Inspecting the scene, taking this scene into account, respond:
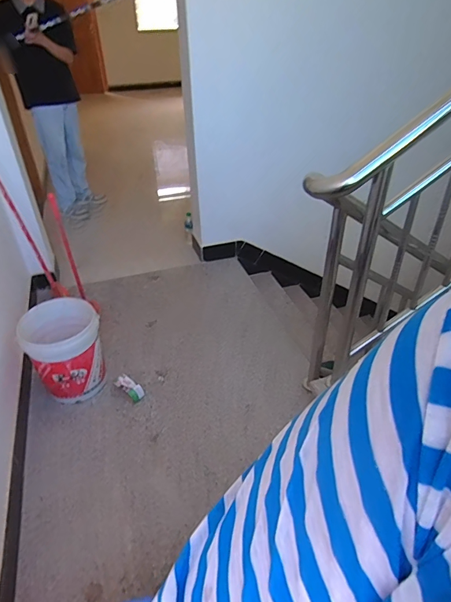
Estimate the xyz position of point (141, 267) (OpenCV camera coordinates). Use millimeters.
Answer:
(-583, -232, 2770)

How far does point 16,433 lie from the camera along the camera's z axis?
4.661 ft

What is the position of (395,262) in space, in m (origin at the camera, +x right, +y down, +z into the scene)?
(0.610, -0.138, 1.425)

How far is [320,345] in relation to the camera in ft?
5.378

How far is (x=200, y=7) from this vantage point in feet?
5.684

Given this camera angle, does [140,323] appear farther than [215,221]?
No

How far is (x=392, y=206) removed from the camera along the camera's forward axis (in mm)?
1089

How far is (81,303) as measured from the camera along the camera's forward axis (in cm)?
169.7

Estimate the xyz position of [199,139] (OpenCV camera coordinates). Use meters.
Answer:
(-0.150, -0.915, 2.255)

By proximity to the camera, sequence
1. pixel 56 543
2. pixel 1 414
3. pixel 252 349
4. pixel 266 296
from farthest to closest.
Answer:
1. pixel 266 296
2. pixel 252 349
3. pixel 1 414
4. pixel 56 543

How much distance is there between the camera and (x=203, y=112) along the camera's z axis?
2074 millimetres

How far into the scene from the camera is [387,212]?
110.1 centimetres

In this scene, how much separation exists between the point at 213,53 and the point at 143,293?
49.60 inches

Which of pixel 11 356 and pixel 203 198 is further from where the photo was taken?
pixel 203 198

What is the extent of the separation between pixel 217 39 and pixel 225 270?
1182 millimetres

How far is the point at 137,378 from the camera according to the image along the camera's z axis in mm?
1752

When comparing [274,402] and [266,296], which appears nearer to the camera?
[274,402]

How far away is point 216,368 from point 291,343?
16.40 inches

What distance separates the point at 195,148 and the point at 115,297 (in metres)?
0.962

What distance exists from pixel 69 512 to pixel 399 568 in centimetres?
142.7

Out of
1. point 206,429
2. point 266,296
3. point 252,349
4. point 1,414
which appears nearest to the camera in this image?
point 1,414

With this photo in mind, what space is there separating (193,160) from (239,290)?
79.7 centimetres

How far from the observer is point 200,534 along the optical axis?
232mm
